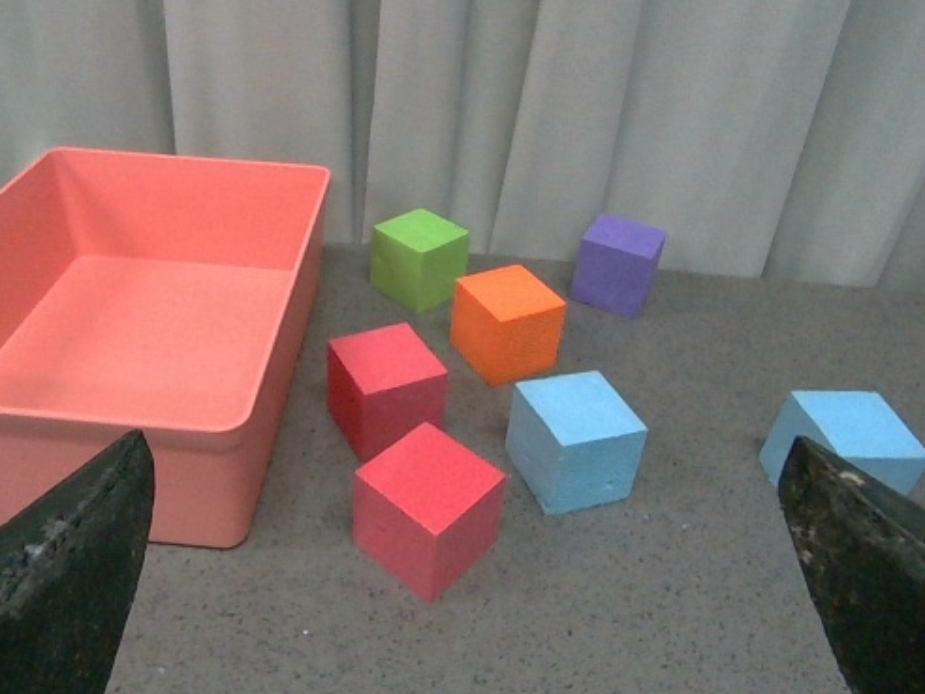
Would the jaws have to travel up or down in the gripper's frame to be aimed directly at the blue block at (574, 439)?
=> down
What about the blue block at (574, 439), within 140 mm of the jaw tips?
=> no
